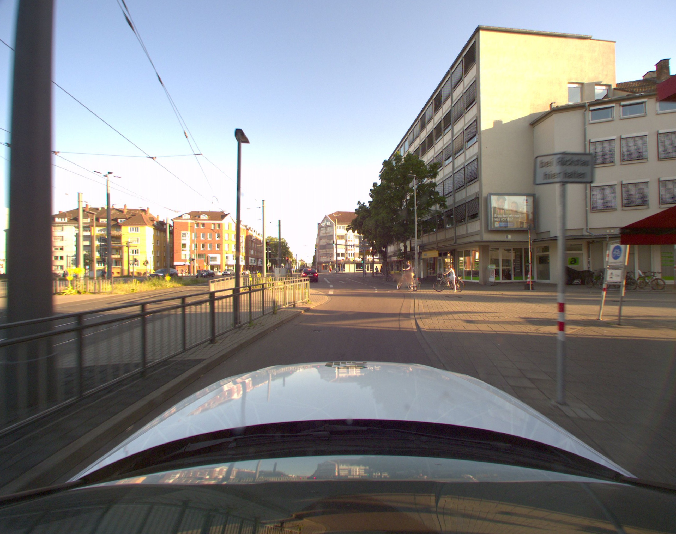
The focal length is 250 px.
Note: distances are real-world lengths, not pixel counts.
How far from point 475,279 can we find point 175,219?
83423mm

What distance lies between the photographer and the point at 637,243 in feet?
16.5

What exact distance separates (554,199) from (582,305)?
12.3 m

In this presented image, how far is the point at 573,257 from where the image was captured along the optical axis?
17.9 m

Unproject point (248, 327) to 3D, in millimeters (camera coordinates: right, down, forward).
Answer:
(-2164, 1412, 5833)

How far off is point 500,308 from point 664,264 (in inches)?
678

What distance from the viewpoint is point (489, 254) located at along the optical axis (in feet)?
76.8

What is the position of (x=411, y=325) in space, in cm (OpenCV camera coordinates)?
(183, 155, 669)

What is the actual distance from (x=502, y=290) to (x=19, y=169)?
1910cm

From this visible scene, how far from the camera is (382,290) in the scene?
639 inches

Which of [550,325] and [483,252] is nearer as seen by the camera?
[550,325]

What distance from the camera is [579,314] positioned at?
7970 mm

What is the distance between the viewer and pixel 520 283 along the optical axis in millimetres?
19771

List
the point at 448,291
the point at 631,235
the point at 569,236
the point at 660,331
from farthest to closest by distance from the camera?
the point at 569,236, the point at 448,291, the point at 660,331, the point at 631,235

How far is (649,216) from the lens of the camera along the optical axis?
4.48 m

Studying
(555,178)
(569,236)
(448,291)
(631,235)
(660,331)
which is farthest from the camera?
(569,236)

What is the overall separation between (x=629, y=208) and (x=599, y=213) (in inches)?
64.3

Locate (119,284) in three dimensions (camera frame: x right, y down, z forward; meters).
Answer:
(-17.00, 1.40, 19.25)

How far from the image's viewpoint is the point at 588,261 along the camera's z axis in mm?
17508

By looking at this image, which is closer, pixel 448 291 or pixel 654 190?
pixel 448 291

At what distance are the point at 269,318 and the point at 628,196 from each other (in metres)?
24.3

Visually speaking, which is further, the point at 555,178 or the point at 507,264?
the point at 507,264

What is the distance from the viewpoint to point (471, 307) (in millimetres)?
9271
